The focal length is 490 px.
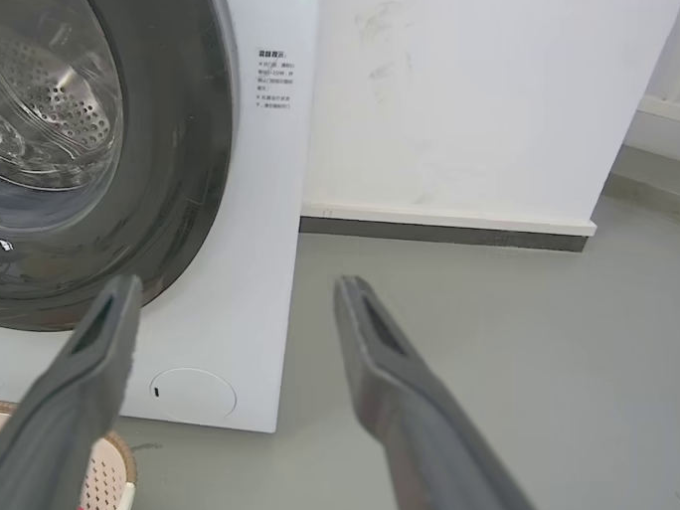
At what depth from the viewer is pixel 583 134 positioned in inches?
43.60

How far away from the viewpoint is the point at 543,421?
0.812 m

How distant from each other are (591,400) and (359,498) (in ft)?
1.416

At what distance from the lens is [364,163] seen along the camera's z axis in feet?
3.609

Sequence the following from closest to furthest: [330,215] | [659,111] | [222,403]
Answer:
1. [222,403]
2. [330,215]
3. [659,111]

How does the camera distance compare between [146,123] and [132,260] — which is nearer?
[146,123]

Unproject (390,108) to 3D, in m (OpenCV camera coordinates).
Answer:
(0.096, -0.297, 1.042)

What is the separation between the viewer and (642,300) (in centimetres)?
111.4

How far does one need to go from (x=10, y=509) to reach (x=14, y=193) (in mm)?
556

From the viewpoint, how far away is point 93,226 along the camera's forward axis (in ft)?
1.416

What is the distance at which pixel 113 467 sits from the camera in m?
0.487

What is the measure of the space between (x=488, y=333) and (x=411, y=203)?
0.341m

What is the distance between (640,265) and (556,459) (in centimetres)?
64.8

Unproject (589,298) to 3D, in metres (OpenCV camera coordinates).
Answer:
(0.485, 0.088, 1.101)

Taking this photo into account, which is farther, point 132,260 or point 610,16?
point 610,16

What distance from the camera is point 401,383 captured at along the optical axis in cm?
8.5

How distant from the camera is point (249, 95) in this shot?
0.414 meters

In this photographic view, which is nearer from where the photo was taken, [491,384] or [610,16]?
[491,384]

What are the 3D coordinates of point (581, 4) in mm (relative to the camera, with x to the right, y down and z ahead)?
(420, -446, 974)

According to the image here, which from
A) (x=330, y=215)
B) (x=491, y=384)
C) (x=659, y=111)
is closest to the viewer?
(x=491, y=384)

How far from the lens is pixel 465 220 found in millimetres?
1179

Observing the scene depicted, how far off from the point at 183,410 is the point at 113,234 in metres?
0.311

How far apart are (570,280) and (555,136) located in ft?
0.981
